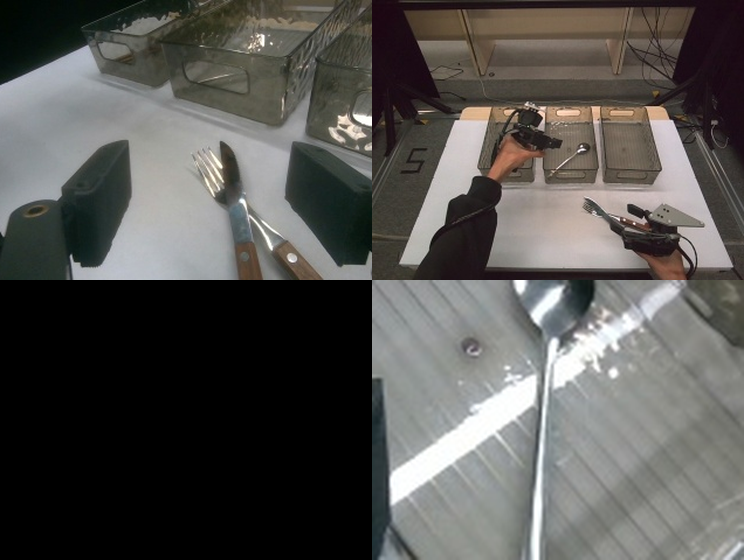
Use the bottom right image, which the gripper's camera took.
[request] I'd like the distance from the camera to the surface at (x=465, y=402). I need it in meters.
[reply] About 0.250m from the camera.
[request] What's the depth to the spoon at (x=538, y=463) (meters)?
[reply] It's 0.246m away.
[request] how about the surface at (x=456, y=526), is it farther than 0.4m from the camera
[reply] No
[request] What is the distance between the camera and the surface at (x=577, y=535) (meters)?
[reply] Close to 0.241m.
